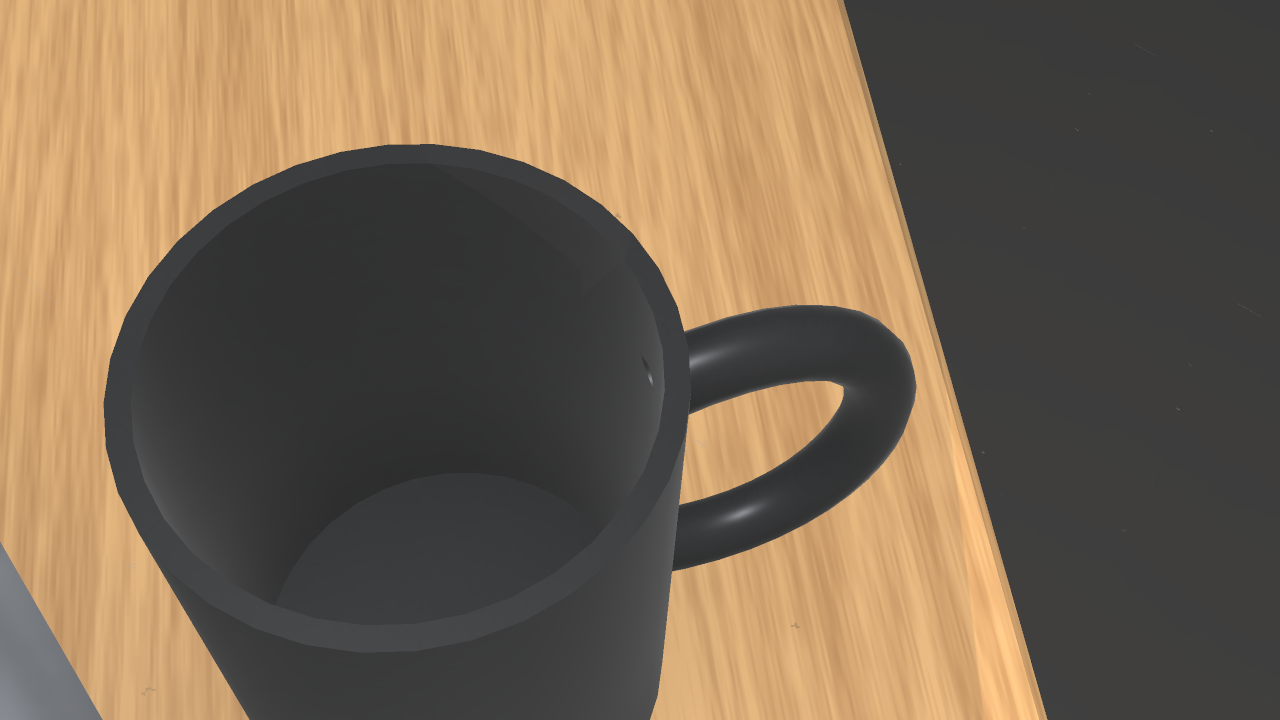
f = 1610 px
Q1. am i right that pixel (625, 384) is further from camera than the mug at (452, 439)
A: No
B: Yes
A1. A

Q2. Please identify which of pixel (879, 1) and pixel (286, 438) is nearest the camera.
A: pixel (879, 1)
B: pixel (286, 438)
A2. B

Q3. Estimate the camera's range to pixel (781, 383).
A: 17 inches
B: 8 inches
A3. B

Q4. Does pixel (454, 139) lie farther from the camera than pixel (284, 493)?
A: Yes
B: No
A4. A

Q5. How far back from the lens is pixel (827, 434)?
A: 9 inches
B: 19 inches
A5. A

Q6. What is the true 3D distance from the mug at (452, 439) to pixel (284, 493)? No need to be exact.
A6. 1 inch

